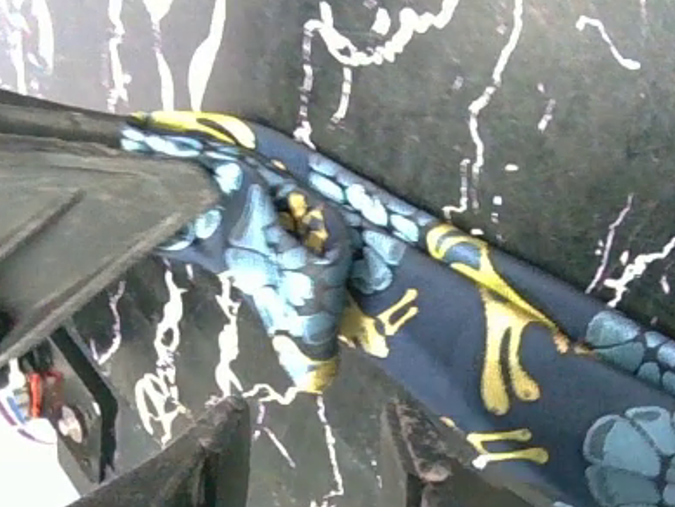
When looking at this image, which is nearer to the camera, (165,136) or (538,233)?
(538,233)

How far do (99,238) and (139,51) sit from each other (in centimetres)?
8.0

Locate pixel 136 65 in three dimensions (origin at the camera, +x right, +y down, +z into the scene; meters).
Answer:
(-0.064, -0.059, 0.245)

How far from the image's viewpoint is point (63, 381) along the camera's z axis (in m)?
0.38

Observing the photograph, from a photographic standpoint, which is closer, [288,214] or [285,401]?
[288,214]

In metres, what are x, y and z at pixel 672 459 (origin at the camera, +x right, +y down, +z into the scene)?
(0.057, 0.035, 0.124)

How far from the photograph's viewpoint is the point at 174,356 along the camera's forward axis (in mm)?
284

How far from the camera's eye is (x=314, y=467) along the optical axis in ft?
0.76

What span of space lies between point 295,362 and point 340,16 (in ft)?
0.26

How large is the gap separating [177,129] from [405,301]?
8.2 centimetres

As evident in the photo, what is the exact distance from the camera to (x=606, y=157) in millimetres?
133

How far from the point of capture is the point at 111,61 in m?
0.26

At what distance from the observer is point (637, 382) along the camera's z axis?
5.06 inches

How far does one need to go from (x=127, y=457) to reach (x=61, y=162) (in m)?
0.22

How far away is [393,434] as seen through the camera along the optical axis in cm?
11.7

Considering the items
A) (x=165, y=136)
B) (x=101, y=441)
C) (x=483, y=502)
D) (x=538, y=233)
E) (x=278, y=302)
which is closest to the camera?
(x=483, y=502)

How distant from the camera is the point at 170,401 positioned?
0.977 feet

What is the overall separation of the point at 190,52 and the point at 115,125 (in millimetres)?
32

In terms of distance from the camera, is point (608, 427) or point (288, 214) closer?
point (608, 427)

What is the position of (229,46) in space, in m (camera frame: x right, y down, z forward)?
(-0.029, -0.055, 0.206)

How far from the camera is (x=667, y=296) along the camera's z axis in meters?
0.13

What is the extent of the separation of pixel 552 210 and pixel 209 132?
0.10 metres

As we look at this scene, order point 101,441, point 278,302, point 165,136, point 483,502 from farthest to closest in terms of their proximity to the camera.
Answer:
1. point 101,441
2. point 165,136
3. point 278,302
4. point 483,502
